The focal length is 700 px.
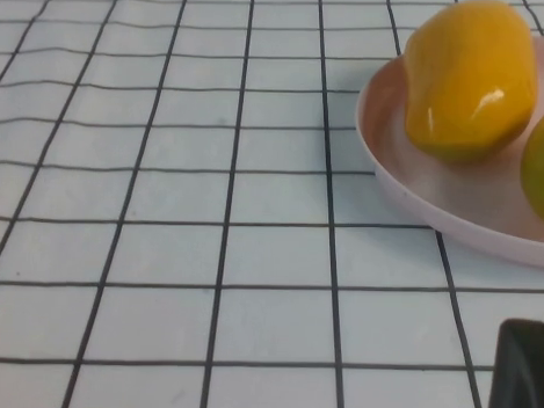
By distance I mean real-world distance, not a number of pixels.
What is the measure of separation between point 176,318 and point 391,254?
94mm

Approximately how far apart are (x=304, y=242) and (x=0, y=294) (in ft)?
0.41

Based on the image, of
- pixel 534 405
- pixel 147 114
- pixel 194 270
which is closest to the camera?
pixel 534 405

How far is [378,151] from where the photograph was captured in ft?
1.11

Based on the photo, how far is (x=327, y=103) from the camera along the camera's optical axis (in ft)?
1.28

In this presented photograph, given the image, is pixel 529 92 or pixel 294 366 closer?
pixel 294 366

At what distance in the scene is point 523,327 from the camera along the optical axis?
0.10m

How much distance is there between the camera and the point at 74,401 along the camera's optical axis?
9.56 inches

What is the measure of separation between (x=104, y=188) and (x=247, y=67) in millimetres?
132

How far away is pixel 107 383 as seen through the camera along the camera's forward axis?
24.9 centimetres

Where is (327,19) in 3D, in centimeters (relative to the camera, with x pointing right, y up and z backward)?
(3.7, 12.4, -47.3)

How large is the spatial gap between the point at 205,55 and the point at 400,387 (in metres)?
0.26

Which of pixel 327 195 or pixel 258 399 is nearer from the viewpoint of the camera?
pixel 258 399

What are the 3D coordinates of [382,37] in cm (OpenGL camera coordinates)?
(7.0, 10.6, -45.1)

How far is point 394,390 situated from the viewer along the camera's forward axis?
0.797 feet

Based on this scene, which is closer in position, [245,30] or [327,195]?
[327,195]

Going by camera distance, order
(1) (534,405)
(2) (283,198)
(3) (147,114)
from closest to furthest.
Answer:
(1) (534,405) → (2) (283,198) → (3) (147,114)

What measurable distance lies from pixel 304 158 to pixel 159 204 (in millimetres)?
77

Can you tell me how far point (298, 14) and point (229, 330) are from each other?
279mm

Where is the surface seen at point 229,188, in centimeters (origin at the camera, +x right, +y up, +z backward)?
(-2.0, 0.7, -33.3)

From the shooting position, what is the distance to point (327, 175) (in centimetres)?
33.9

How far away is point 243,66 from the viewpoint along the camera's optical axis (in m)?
0.42

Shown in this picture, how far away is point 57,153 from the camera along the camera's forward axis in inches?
14.07
